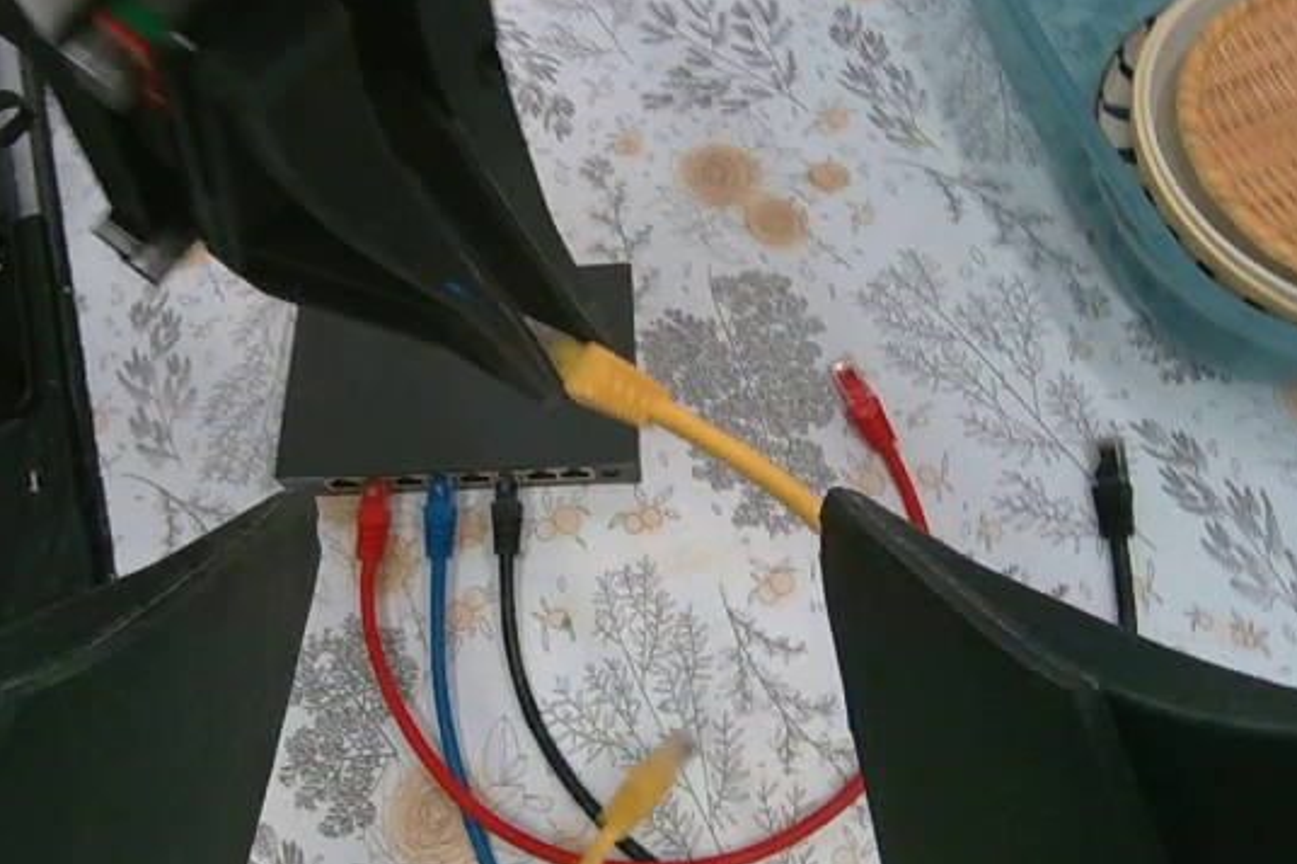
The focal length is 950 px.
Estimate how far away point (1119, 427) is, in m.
0.409
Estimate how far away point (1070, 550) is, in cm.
38.7
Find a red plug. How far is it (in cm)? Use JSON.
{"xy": [373, 519], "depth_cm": 40.7}
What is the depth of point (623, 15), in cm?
54.8
